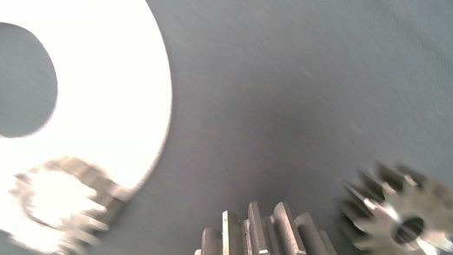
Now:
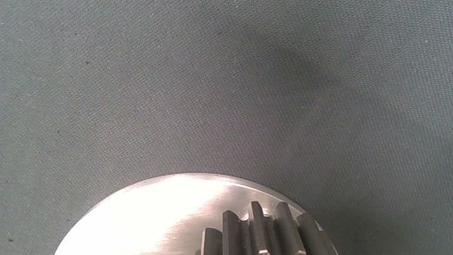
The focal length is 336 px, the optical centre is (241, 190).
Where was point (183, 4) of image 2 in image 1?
out of view
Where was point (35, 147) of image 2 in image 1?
out of view
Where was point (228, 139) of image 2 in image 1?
out of view
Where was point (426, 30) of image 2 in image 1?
out of view
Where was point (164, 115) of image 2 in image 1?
out of view
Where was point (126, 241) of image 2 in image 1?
out of view
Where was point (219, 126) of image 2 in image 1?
out of view
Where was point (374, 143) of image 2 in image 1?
out of view
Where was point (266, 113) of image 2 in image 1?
out of view
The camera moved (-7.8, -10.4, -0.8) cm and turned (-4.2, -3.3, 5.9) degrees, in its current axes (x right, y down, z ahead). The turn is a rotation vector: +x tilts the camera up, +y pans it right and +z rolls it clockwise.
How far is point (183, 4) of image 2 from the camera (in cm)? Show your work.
Match in image 1: out of view, so can't triangulate
Depth by eye ≈ 11.0 cm
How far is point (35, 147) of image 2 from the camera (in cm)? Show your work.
Match in image 1: out of view, so can't triangulate
Depth by eye ≈ 12.7 cm
